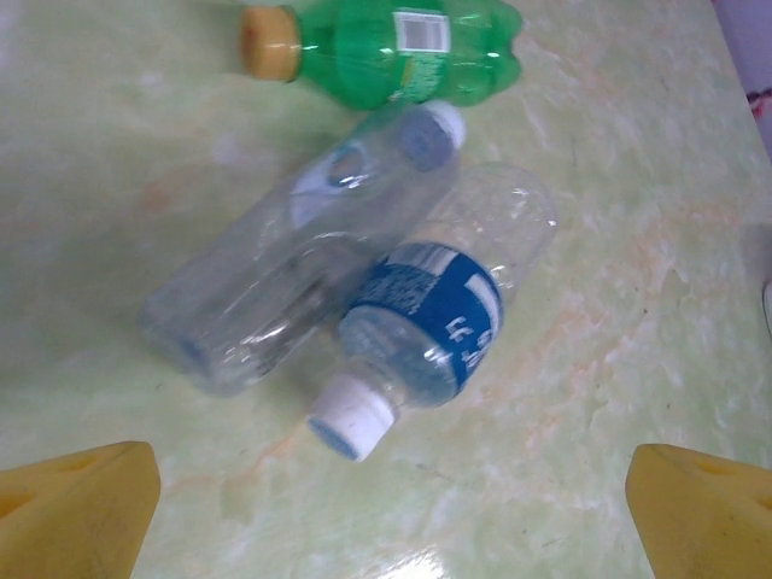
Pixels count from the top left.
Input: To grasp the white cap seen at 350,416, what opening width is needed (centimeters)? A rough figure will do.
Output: roughly 3 cm
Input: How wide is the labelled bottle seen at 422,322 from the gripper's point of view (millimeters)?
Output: roughly 60 mm
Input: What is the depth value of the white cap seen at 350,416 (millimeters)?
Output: roughly 177 mm
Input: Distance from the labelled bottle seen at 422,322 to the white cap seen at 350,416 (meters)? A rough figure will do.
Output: roughly 0.04 m
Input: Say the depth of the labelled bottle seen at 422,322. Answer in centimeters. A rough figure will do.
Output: roughly 18 cm
